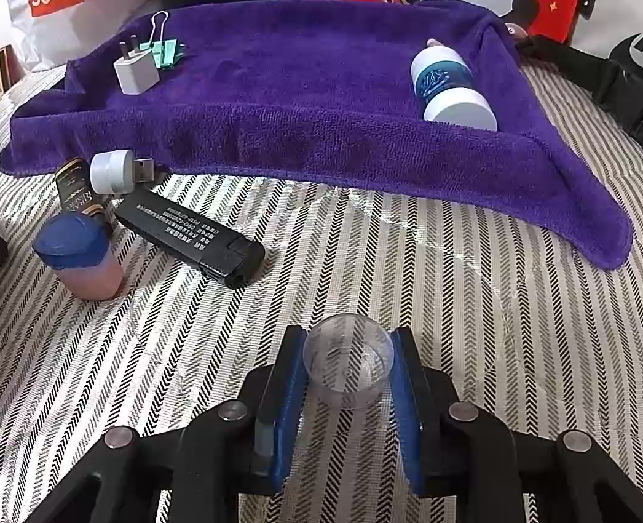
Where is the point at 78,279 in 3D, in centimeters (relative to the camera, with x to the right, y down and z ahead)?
(-9.7, 0.8, 12.8)

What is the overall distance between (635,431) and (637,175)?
0.582ft

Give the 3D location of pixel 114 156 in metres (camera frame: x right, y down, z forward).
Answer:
(-0.107, -0.052, 0.168)

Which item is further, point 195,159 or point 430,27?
point 430,27

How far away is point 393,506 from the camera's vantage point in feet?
0.308

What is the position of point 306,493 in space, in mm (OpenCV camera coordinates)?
(-6, 69, 98)

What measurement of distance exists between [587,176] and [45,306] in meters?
0.251

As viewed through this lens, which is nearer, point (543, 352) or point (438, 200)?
point (543, 352)

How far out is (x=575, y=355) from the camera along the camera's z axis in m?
0.117

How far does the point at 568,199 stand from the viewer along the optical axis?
13.9 cm

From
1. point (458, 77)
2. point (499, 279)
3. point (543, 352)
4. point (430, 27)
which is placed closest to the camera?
point (543, 352)

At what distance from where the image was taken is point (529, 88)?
0.172m

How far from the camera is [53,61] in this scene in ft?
1.103

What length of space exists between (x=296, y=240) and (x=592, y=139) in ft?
0.715

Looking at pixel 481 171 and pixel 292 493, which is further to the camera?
pixel 481 171

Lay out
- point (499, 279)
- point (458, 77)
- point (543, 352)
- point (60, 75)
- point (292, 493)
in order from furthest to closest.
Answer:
point (60, 75) > point (458, 77) > point (499, 279) > point (543, 352) > point (292, 493)

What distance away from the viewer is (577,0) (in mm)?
231

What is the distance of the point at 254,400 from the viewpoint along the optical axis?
0.085 m

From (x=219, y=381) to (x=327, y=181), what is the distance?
0.336 ft

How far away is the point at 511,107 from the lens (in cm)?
17.4

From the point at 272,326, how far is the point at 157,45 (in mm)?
275

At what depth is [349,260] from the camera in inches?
5.94

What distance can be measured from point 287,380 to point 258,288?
0.197 ft
